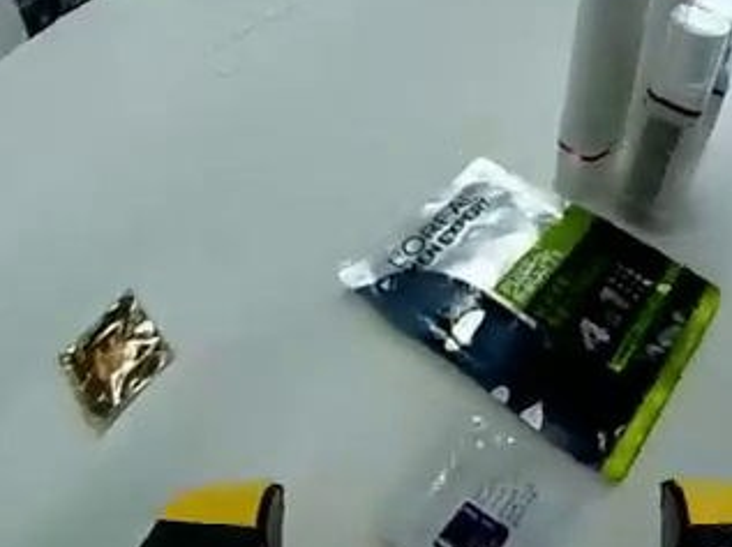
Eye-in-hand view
So how far away from us is the spot at pixel column 234, row 515 in this picture?
A) 9.6 cm
B) 15.2 cm
=> A
What is the depth value of the spot at pixel column 121, row 395?
A) 23.3 cm
B) 7.4 cm
C) 13.1 cm
=> A
What's the straight distance from the spot at pixel column 234, row 515 over to the spot at pixel column 700, row 414?
A) 43.4 cm
B) 19.5 cm
C) 29.1 cm
=> B
Need to know how much deeper the spot at pixel column 301, row 192 is than the spot at pixel column 700, row 414.
A) 17.2 cm
B) 8.6 cm
C) 6.1 cm
D) 12.1 cm
=> D
Quick one: depth of the spot at pixel column 257, row 137?
A) 58.6 cm
B) 33.9 cm
C) 19.6 cm
D) 11.3 cm
=> B
The spot at pixel column 151, row 356 is it farther from camera than the spot at pixel column 123, row 245?
A) No
B) Yes
=> A
Measure the straight-line distance from the spot at pixel column 301, row 192 to the spot at pixel column 121, row 395.
A) 31.4 cm
B) 15.9 cm
C) 62.1 cm
D) 122.6 cm
=> B
